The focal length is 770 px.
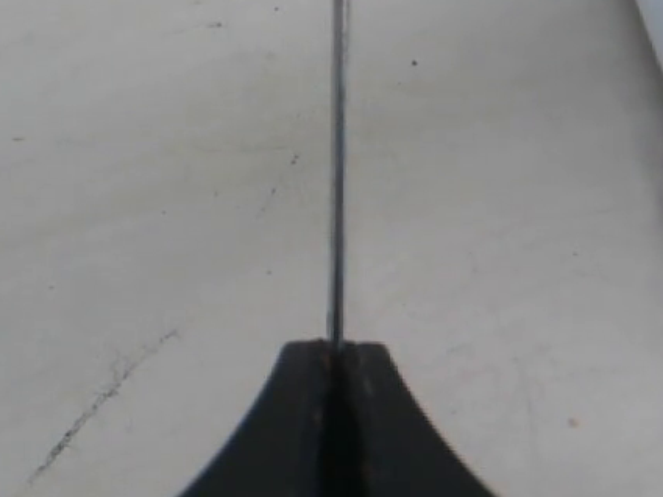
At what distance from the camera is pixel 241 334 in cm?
25.0

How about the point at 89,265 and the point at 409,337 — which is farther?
the point at 89,265

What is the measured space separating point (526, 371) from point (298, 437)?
15.9cm

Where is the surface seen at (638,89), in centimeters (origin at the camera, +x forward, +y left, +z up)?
(24.4, -9.8, 5.1)

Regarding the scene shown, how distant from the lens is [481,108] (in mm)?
251

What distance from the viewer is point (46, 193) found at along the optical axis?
0.887ft

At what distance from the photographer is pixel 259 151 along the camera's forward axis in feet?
0.856

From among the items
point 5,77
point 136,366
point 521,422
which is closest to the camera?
point 521,422

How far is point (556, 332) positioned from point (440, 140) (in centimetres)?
7.1

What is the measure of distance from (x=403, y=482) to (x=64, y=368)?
0.661 ft

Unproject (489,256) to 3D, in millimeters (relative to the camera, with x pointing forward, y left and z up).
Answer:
(242, -50, -2)

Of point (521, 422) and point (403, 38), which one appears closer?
point (521, 422)

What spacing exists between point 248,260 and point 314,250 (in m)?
0.022

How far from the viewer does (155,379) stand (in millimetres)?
252

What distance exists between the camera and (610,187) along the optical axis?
240mm

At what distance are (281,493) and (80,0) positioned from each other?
25.3cm

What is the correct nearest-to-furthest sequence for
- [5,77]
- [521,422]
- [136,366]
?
[521,422] → [136,366] → [5,77]

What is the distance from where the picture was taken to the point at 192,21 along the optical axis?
0.274 m

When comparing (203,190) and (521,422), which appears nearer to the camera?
(521,422)

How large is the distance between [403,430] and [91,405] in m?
0.187

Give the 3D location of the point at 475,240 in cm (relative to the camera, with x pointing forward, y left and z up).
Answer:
(24.4, -4.6, 0.3)

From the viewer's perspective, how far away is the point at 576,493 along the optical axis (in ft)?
0.742

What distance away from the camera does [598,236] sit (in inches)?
9.36
